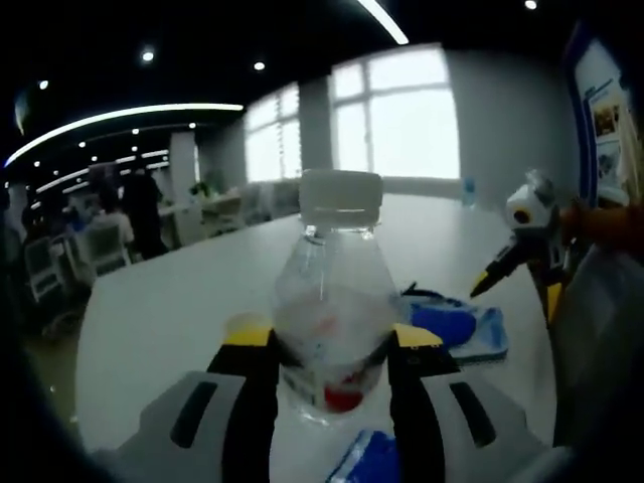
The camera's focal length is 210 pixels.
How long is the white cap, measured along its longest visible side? approximately 2.9 cm
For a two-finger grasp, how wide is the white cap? approximately 1.9 cm
